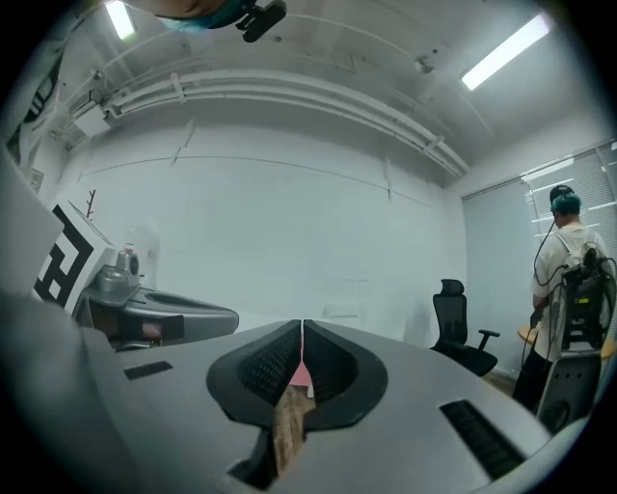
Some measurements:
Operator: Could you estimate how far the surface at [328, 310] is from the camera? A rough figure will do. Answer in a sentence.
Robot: The camera is 1.2m from the surface at [328, 310].
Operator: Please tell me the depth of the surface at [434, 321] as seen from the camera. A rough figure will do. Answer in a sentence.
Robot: It's about 1.6m away.
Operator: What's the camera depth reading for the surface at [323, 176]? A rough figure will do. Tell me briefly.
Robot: About 1.4m.
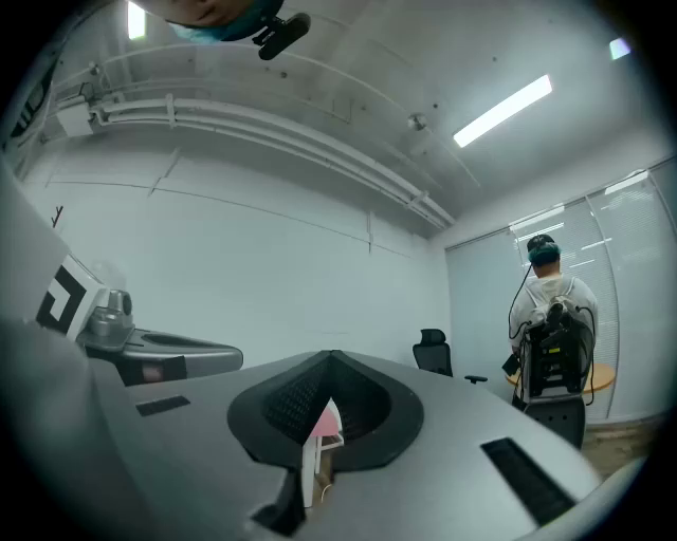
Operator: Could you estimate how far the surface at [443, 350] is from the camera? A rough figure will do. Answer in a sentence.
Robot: The camera is 1.5m from the surface at [443, 350].
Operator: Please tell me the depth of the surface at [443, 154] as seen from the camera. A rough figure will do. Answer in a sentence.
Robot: It's about 1.9m away.
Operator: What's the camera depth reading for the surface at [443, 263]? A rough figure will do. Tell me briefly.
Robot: About 2.3m.
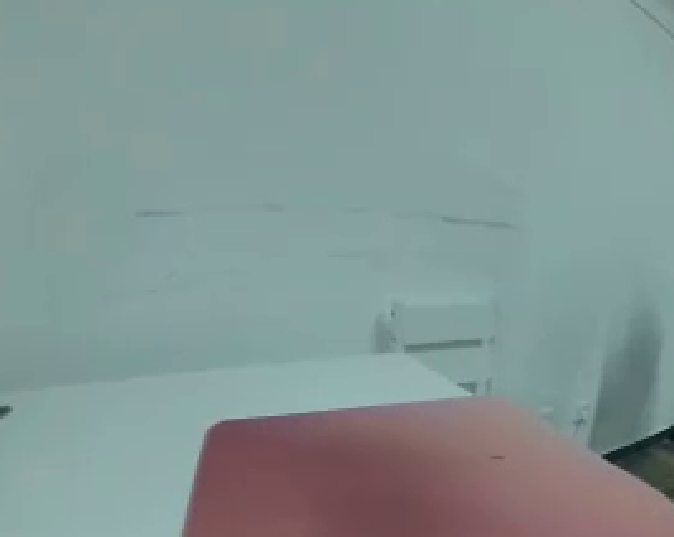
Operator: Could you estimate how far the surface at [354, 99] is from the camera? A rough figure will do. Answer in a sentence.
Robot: The camera is 0.9m from the surface at [354, 99].
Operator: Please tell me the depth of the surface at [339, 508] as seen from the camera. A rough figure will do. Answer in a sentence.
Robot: It's about 0.3m away.
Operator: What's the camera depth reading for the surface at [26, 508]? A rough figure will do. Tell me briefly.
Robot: About 0.3m.
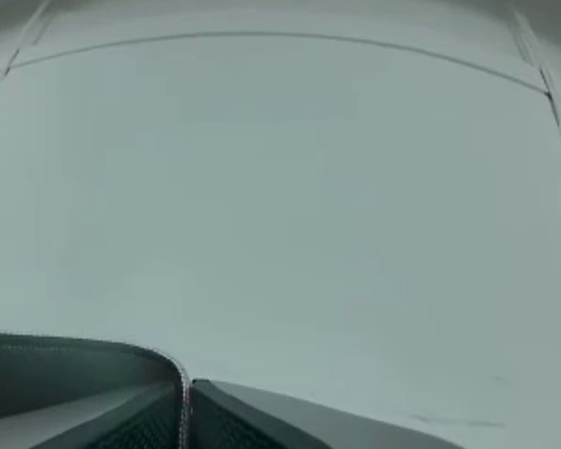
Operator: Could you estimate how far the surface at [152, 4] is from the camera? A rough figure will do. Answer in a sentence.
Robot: The camera is 1.0m from the surface at [152, 4].
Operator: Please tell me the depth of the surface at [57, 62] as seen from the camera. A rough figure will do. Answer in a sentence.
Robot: It's about 0.9m away.
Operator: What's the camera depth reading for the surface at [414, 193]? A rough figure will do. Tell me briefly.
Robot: About 0.8m.
